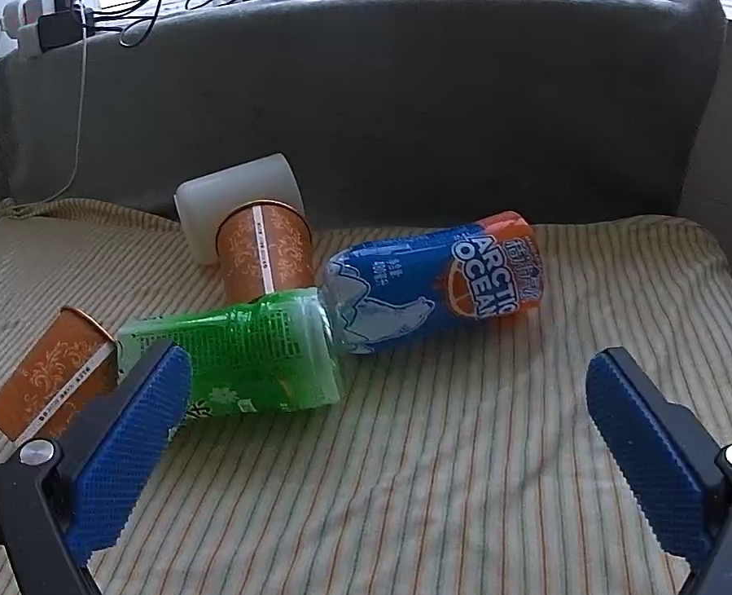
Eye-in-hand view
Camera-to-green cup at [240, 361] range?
Approximately 9.6 inches.
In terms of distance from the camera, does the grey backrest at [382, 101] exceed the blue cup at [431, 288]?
Yes.
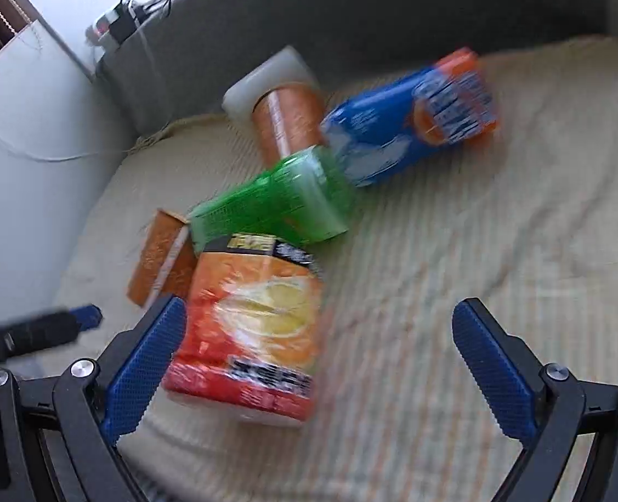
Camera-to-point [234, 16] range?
Approximately 13.6 inches.
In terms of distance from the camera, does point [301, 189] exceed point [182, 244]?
No.
